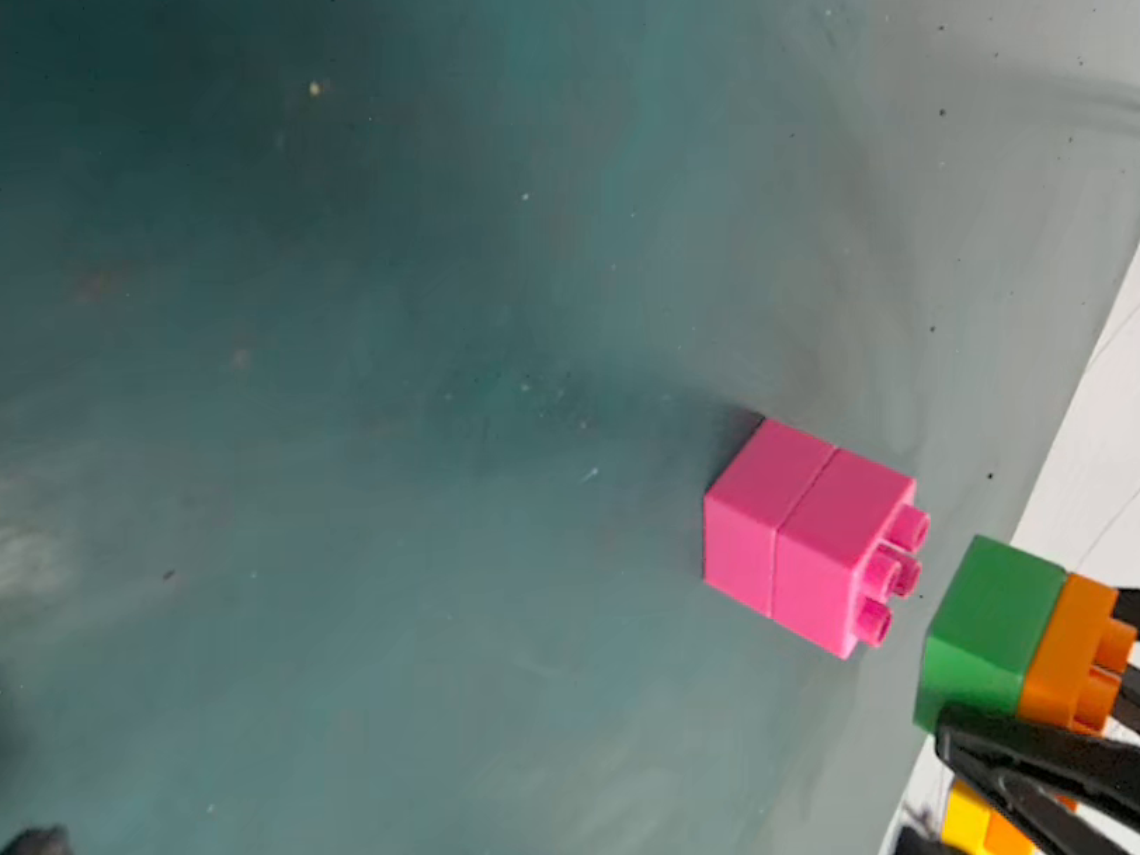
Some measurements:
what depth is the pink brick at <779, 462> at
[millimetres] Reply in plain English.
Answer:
From the viewpoint of this photo, the pink brick at <779, 462> is 219 millimetres away.
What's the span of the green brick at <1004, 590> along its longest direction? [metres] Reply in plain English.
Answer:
The physical length of the green brick at <1004, 590> comes to roughly 0.034 metres.
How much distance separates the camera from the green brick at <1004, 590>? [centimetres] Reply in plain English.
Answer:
The range from the camera to the green brick at <1004, 590> is 20.3 centimetres.
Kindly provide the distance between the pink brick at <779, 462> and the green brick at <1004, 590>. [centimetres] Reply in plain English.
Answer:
Straight-line distance, the pink brick at <779, 462> to the green brick at <1004, 590>: 5.2 centimetres.
